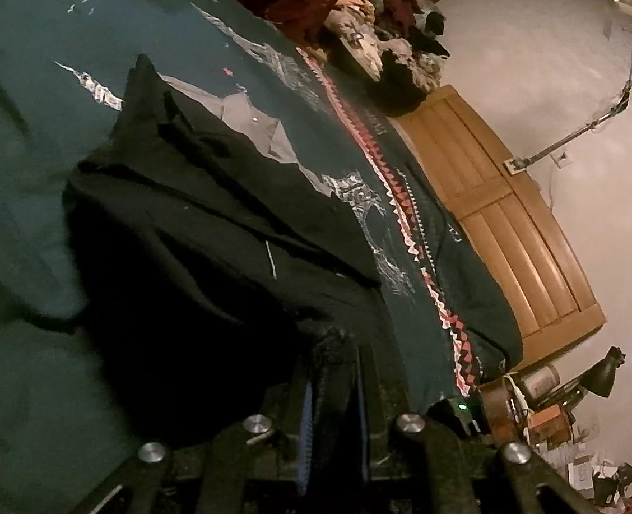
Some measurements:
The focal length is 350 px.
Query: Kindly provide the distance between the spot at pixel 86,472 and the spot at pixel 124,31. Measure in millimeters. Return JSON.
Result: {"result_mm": 552}
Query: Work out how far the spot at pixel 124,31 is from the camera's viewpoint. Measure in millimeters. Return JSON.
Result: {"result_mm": 376}
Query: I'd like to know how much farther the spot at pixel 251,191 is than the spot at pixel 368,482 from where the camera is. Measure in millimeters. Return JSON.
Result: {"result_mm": 317}
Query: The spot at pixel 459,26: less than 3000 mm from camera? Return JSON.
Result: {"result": true}
